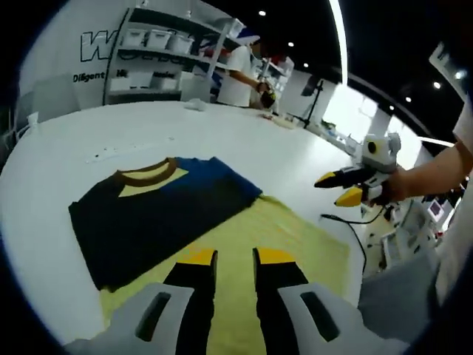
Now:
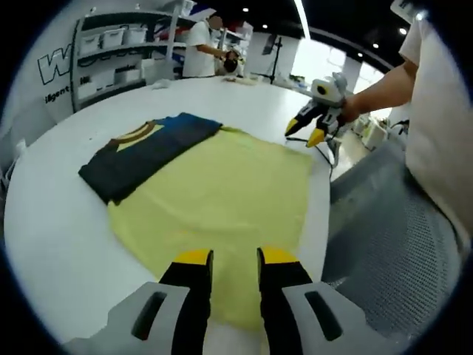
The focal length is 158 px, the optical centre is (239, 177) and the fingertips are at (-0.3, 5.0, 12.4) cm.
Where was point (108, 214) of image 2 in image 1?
[100, 304]
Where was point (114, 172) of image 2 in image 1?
[109, 237]
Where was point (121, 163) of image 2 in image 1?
[121, 223]
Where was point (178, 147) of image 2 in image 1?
[201, 220]
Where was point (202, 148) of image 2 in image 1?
[232, 225]
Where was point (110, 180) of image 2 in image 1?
[104, 249]
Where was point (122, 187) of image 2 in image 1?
[120, 269]
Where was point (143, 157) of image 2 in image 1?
[151, 224]
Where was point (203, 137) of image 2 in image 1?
[236, 209]
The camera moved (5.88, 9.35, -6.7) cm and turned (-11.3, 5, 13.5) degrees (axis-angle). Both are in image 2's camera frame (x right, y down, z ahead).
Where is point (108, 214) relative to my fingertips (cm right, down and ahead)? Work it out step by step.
Same point in image 1: (100, 304)
Lens distortion: too large to triangulate
Depth ≈ 15.7 cm
Right of the camera ≈ -18.3 cm
Down from the camera ≈ 5.2 cm
From the fingertips = (right, down, depth) − fingertips = (-18.3, 5.2, 15.7) − (-0.3, 5.0, 12.4) = (-18.0, 0.2, 3.3) cm
Between the fingers? no
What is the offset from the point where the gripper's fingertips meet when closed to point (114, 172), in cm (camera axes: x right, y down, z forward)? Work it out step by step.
Same point in image 1: (109, 237)
Lens distortion: too large to triangulate
Depth ≈ 21.1 cm
Right of the camera ≈ -22.0 cm
Down from the camera ≈ -0.8 cm
From the fingertips = (right, down, depth) − fingertips = (-22.0, -0.8, 21.1) − (-0.3, 5.0, 12.4) = (-21.7, -5.8, 8.7) cm
Between the fingers? no
